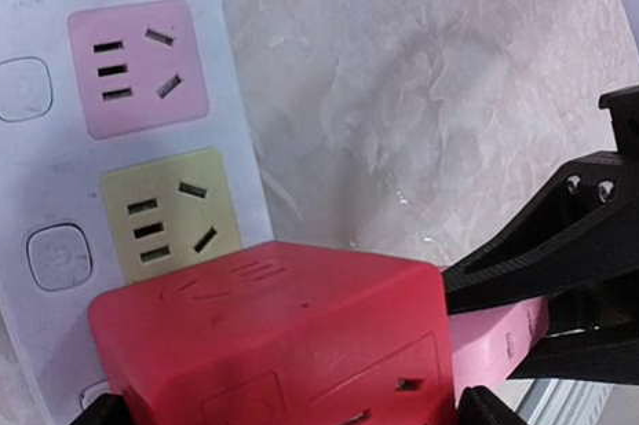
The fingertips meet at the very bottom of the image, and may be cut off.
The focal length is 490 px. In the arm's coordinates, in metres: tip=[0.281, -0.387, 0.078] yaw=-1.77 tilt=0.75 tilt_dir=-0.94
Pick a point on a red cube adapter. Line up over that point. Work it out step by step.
Red cube adapter: pixel (281, 372)
Where the gripper would land: (291, 417)
Offset right in the image ≈ -0.014 m
Offset up in the image ≈ 0.019 m
Image right, in the arm's axes = (cos(yaw), sin(yaw)) = (cos(-1.77), sin(-1.77)) = (-0.198, -0.980)
Image up, in the arm's axes = (-sin(yaw), cos(yaw)) = (0.980, -0.198)
Move = offset right × image right + offset up × image up = -0.014 × (-0.198, -0.980) + 0.019 × (0.980, -0.198) = (0.021, 0.010) m
Target = tip + move = (0.281, -0.387) + (0.021, 0.010) = (0.302, -0.377) m
Distance to move = √(0.021² + 0.010²) = 0.023 m
Lined up already (within 0.02 m)? 0.023 ≥ 0.02, so no
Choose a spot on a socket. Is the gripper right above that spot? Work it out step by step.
Socket: pixel (135, 51)
Where the gripper would land: (291, 417)
Offset right in the image ≈ -0.023 m
Offset up in the image ≈ 0.086 m
Image right, in the arm's axes = (cos(yaw), sin(yaw)) = (cos(-1.77), sin(-1.77)) = (-0.198, -0.980)
Image up, in the arm's axes = (-sin(yaw), cos(yaw)) = (0.980, -0.198)
Move = offset right × image right + offset up × image up = -0.023 × (-0.198, -0.980) + 0.086 × (0.980, -0.198) = (0.089, 0.006) m
Target = tip + move = (0.281, -0.387) + (0.089, 0.006) = (0.370, -0.381) m
Distance to move = √(0.089² + 0.006²) = 0.089 m
Lined up (within 0.02 m)? 0.089 ≥ 0.02, so no
